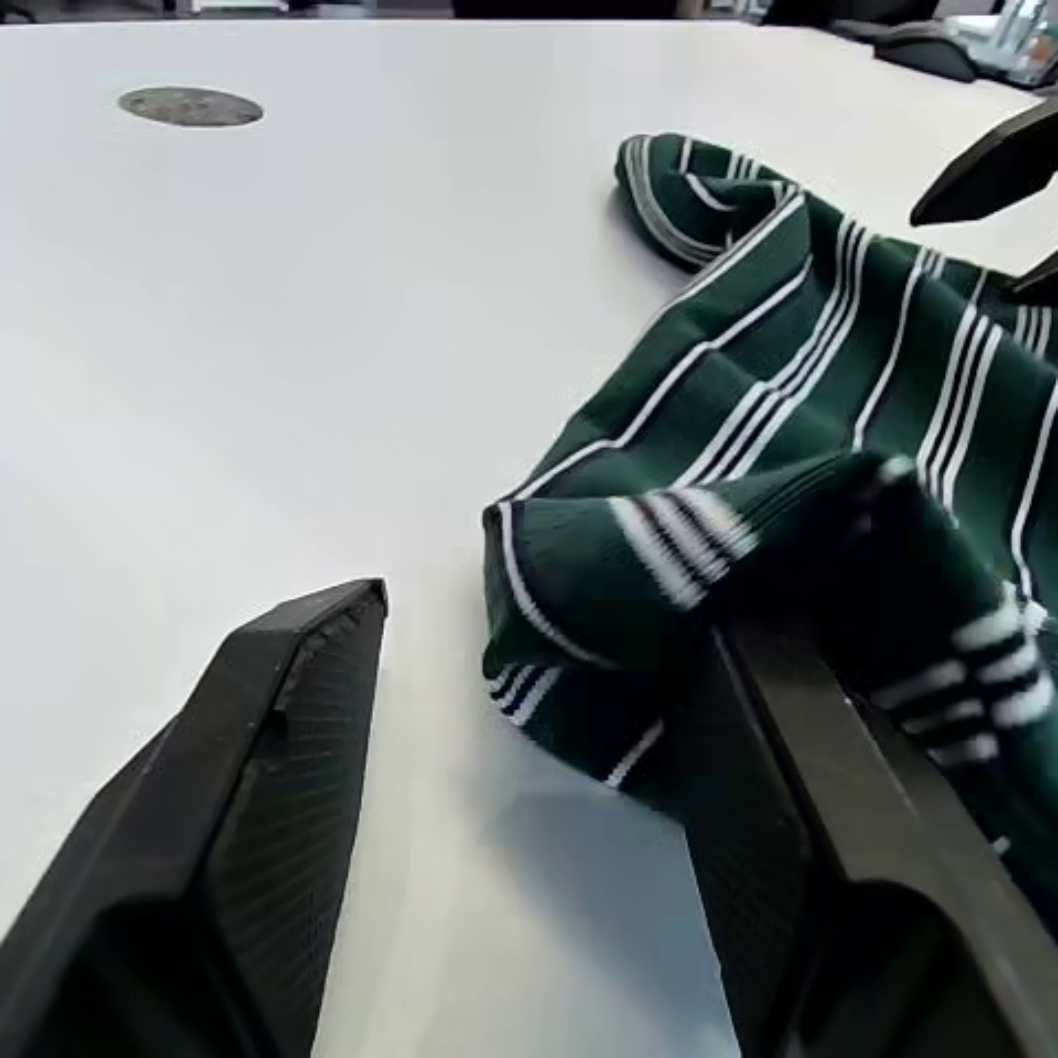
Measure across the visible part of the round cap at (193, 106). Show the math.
Real size ≈ 5.9 cm
Opposite edges: (120, 106), (261, 106)
Size in pixels = 261 - 120 = 141 px
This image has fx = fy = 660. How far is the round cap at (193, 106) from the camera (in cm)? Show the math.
Distance = focal length · real size / size in pixels = 660 · 5.9 / 141 = 27.6 cm
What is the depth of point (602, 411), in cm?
16.5
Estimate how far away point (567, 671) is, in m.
0.09
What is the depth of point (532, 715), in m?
0.10
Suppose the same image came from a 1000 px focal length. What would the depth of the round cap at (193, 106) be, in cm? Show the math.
Distance = focal length · real size / size in pixels = 1000 · 5.9 / 141 = 41.8 cm
